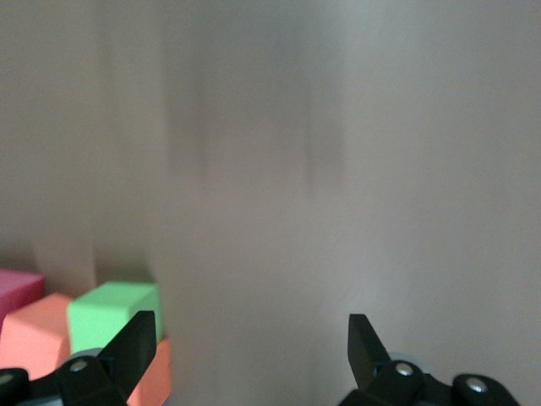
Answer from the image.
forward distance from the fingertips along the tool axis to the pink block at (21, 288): 17.2 centimeters
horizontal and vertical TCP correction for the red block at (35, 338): left 21.3 centimeters; down 7.4 centimeters
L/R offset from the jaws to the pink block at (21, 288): left 25.3 centimeters
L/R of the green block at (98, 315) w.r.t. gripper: left
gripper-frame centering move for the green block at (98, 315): left 14.5 centimeters; down 4.5 centimeters
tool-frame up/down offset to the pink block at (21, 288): down 3.8 centimeters
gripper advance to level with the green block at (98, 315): 12.1 centimeters
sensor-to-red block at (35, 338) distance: 30.5 centimeters
